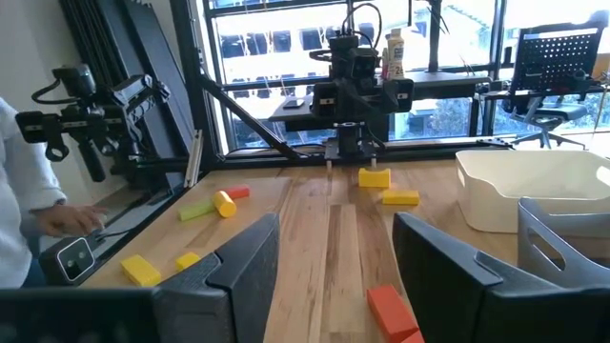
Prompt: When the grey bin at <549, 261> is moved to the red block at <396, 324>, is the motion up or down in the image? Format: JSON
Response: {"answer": "down"}

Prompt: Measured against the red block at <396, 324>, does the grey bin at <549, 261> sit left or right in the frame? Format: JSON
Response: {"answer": "right"}

